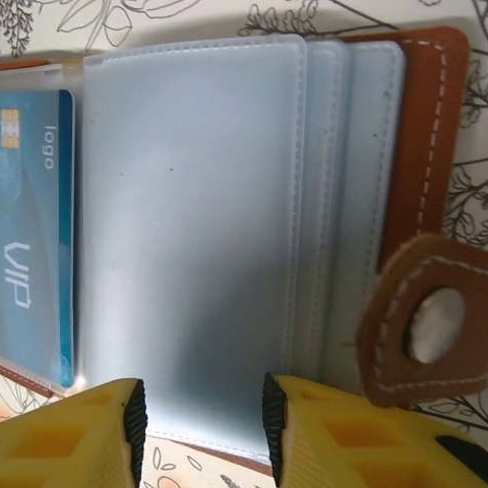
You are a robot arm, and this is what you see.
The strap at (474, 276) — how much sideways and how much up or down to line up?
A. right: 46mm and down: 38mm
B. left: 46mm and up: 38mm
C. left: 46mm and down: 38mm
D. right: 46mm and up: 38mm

D.

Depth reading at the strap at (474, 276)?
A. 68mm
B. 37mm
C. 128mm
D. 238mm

A.

